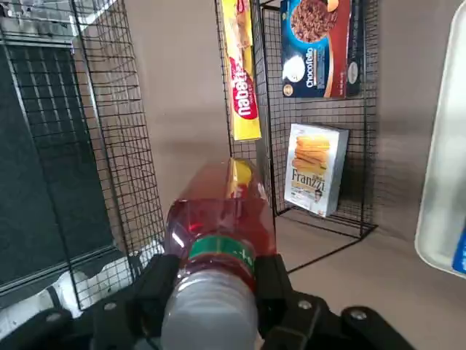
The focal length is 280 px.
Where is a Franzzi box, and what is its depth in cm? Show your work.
Pixel: (314, 170)
Edge pixels: (307, 210), (320, 125)
Span in the image = √((320 − 307)² + (210 − 125)²) = 86 px
Real span ≈ 15.9 cm
Distance from the camera = focal length × real span / span in the image = 280 × 15.9 / 86 = 51.8 cm
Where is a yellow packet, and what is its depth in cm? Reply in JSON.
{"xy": [240, 73], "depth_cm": 35.4}
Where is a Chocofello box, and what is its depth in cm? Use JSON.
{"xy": [317, 47], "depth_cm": 43.1}
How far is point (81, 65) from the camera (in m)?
1.418
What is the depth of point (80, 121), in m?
1.555
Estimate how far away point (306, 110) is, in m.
0.541
